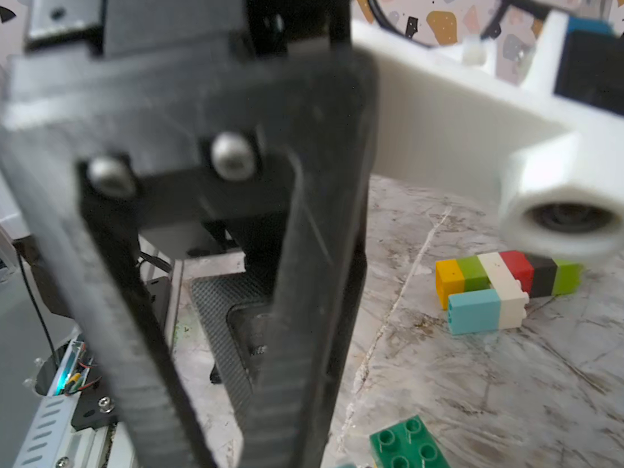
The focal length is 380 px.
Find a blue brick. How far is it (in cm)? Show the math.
Pixel: (473, 307)
Edges: (448, 314), (499, 308)
Apparent size = sqrt((499 - 448)**2 + (314 - 308)**2) = 51 px
True size ~ 4.1 cm
Distance from the camera = focal length * true size / apparent size = 380 * 4.1 / 51 = 30.5 cm
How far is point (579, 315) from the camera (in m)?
0.322
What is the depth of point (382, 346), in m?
0.341
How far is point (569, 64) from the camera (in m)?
0.087
